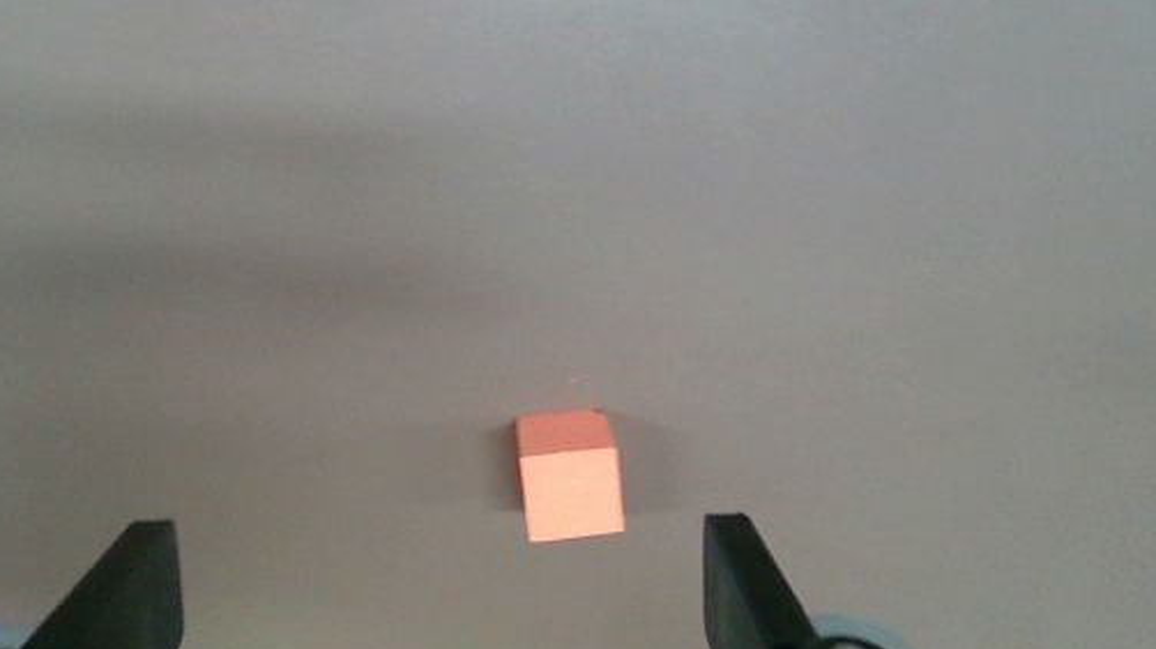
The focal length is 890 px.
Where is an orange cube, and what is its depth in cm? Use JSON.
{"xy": [567, 447], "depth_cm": 56.3}
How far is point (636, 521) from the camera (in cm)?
62.9
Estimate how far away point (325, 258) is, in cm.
58.2
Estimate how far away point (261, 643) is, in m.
0.64
